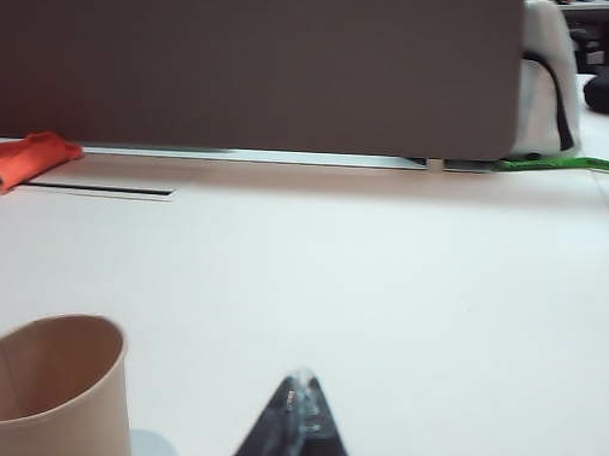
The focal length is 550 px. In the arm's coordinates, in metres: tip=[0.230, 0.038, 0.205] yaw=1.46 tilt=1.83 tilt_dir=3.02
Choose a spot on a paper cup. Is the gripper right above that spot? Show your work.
Paper cup: pixel (44, 390)
Spot straight below the gripper: below the picture
Gap right in the picture ≈ -0.161 m
Gap up in the picture ≈ 0.161 m
Picture right, in the arm's axes = (cos(yaw), sin(yaw)) = (cos(1.46), sin(1.46)) = (0.111, 0.994)
Picture up, in the arm's axes = (-sin(yaw), cos(yaw)) = (-0.994, 0.111)
Move = gap right * picture right + gap up * picture up = -0.161 * (0.111, 0.994) + 0.161 * (-0.994, 0.111) = (-0.178, -0.142) m
Goal = tip + move = (0.230, 0.038) + (-0.178, -0.142) = (0.052, -0.104) m
Length of the move = sqrt((-0.178)^2 + (-0.142)^2) = 0.228 m
Lined up (within 0.02 m)? 0.228 >= 0.02, so no
